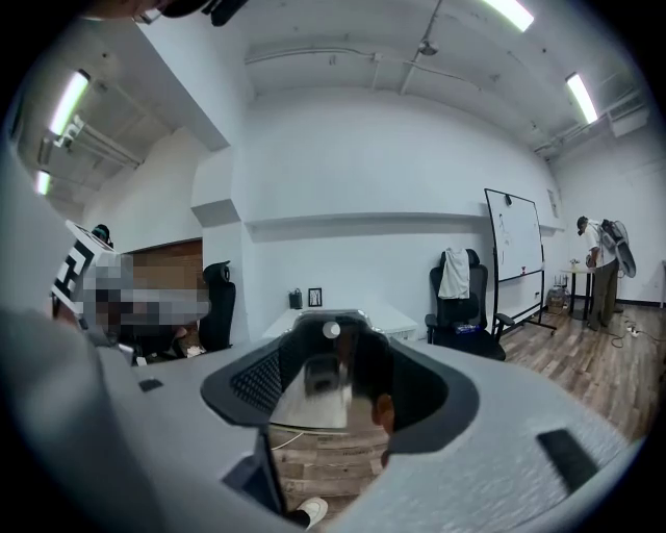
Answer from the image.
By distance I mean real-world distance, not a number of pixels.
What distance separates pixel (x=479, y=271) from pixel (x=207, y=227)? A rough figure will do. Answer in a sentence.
I'd say 2389mm.
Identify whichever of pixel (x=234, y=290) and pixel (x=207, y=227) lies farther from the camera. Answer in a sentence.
Pixel (x=207, y=227) is deeper.
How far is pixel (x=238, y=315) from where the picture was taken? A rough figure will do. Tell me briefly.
Depth: 1097mm.
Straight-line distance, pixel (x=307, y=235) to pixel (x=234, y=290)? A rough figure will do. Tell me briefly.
roughly 725mm
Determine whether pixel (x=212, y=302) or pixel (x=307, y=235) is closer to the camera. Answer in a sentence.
It looks like pixel (x=212, y=302) is nearer.
